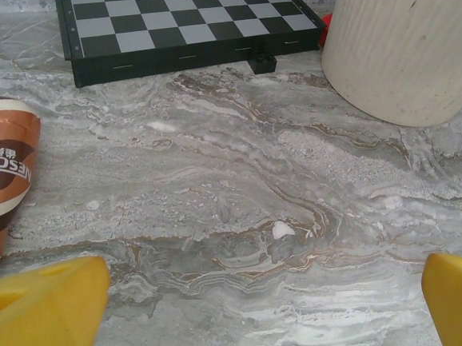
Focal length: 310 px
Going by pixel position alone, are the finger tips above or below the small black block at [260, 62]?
The finger tips appear below the small black block at [260, 62] in the photo.

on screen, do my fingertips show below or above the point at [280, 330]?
In the camera image, the fingertips are above the point at [280, 330].

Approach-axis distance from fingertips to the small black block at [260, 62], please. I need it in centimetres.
Looks like 37.8 centimetres.

